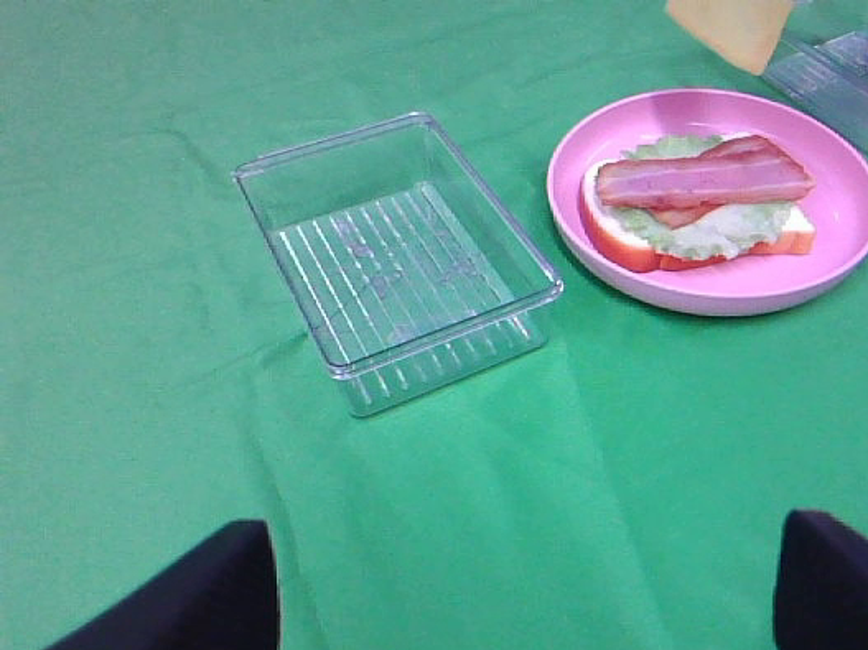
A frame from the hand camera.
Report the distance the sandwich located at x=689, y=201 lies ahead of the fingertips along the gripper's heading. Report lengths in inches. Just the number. 15.9
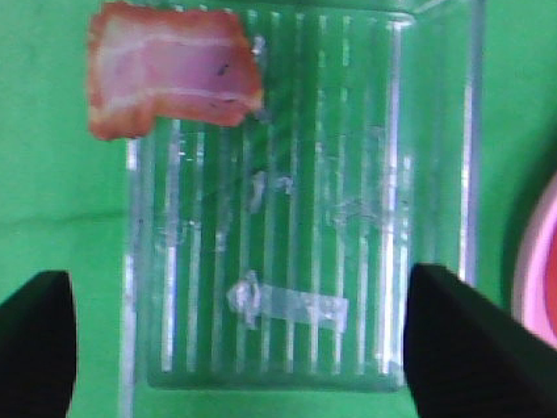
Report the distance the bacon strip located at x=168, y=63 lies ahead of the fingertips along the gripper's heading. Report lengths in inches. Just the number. 6.7
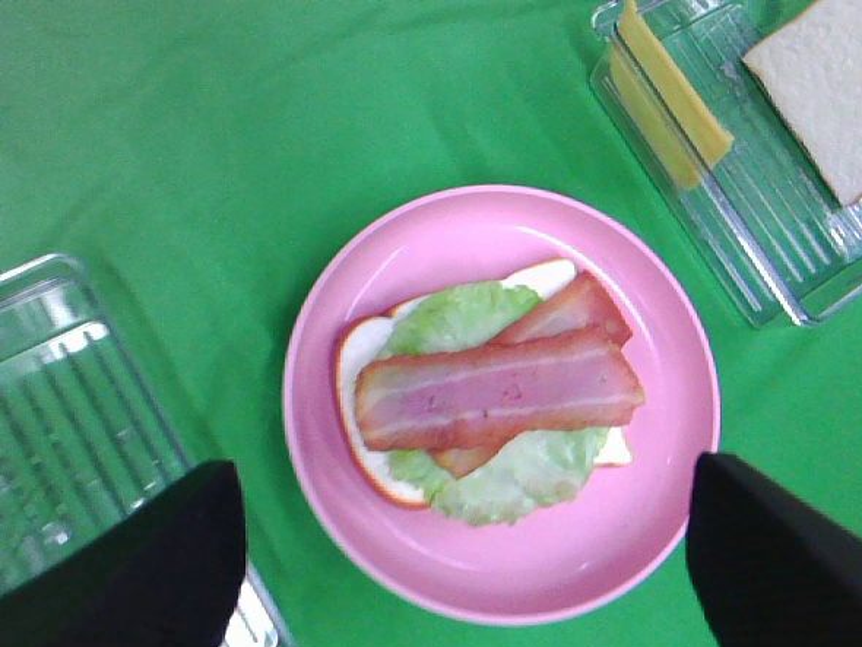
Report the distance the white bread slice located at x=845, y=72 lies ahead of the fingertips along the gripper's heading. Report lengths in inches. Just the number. 12.1
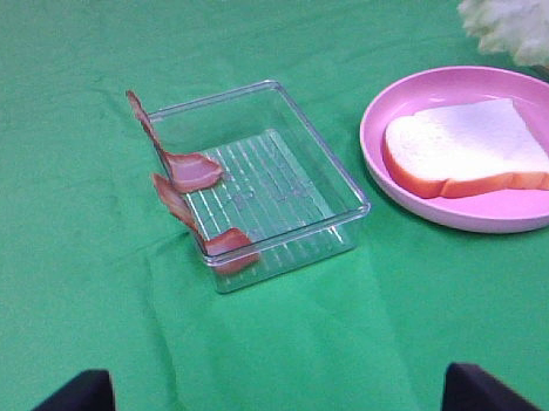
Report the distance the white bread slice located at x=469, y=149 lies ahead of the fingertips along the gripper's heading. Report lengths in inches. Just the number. 15.8
